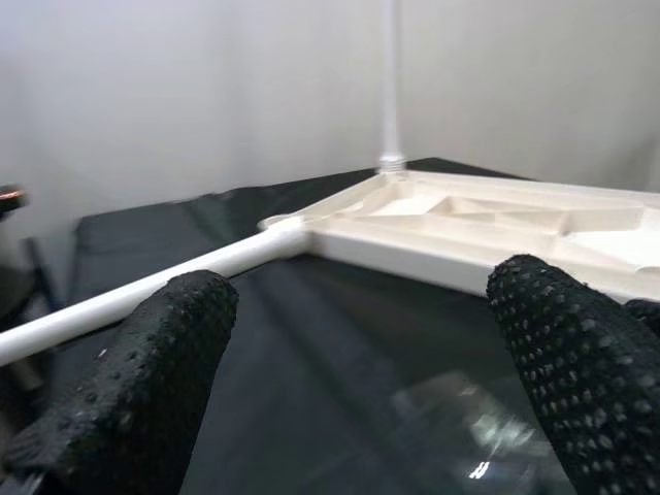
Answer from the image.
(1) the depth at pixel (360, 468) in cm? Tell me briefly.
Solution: Roughly 24.9 cm.
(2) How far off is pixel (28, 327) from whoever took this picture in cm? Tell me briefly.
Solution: That's 37.3 cm.
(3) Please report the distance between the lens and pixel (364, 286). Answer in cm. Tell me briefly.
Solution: Pixel (364, 286) sits about 46.4 cm away.
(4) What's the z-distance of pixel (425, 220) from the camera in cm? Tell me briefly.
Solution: 54.8 cm.
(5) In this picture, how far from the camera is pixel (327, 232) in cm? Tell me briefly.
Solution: Close to 52.5 cm.
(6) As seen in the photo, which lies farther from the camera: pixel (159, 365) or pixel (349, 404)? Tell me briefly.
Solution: Pixel (349, 404) sits farther back.
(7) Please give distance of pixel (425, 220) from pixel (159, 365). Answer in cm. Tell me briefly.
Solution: That's roughly 50.8 cm.
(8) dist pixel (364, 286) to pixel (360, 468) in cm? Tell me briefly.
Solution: Just about 23.3 cm.
